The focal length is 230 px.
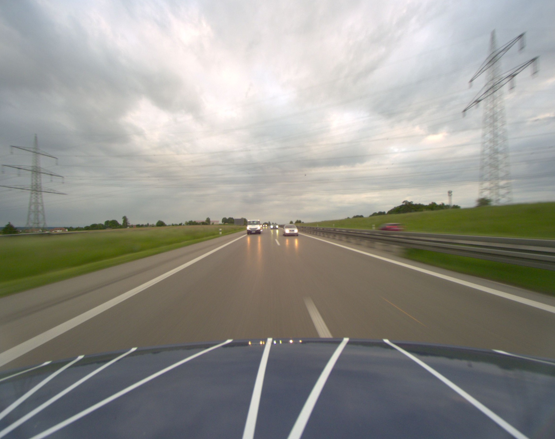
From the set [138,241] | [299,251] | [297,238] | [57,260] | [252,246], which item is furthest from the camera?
[297,238]

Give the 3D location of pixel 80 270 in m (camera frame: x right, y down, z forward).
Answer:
(-7.66, 1.98, 8.46)

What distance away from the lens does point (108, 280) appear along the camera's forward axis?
7052mm

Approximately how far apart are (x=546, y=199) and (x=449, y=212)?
38.0 feet

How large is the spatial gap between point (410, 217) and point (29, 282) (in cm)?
5491

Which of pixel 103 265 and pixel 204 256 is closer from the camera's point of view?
pixel 103 265

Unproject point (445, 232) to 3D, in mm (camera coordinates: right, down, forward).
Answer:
(19980, 1626, 27628)

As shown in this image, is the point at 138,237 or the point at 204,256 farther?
the point at 138,237

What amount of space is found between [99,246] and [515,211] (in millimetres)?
42345

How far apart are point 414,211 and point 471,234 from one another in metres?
34.4

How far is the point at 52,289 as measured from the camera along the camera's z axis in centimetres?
611

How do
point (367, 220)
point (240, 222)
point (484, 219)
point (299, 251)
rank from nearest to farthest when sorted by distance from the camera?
point (299, 251), point (484, 219), point (367, 220), point (240, 222)

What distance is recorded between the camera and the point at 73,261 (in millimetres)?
9227

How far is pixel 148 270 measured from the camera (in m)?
8.49

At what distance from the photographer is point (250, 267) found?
8.48 metres

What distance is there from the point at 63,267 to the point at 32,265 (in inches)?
45.6

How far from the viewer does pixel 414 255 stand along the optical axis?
384 inches

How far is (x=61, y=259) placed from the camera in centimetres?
956

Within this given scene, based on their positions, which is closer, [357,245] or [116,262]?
[116,262]

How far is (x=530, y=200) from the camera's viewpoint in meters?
32.5

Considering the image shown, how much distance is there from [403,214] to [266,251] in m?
52.6

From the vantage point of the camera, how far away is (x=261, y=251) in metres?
13.2

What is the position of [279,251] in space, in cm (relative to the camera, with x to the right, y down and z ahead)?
(7, 183, 1292)
